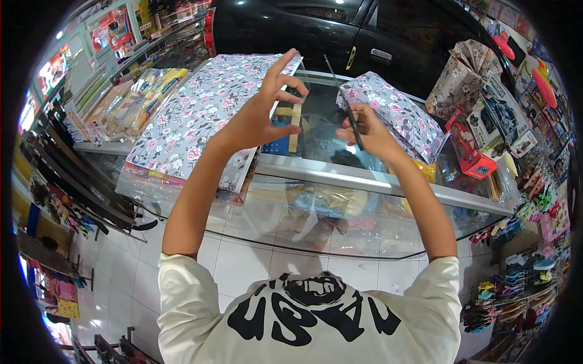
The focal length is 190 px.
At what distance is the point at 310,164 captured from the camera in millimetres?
340

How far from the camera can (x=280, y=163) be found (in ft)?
1.122

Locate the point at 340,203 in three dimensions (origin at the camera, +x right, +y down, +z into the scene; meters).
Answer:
(0.114, 0.040, 0.475)

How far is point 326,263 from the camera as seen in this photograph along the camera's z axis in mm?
1262

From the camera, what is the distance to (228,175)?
288 millimetres

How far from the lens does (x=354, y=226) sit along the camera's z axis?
2.328 ft

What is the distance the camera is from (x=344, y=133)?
0.943 feet

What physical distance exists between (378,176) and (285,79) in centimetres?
24.5

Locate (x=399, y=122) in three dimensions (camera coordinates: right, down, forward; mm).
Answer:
(210, -134, 324)

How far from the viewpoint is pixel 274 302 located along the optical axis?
0.753 ft

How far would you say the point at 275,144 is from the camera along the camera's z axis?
42.2cm

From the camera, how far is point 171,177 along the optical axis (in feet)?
0.948

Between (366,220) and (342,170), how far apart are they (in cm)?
48.9

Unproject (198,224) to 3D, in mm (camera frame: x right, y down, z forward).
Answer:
(-147, 55, 249)
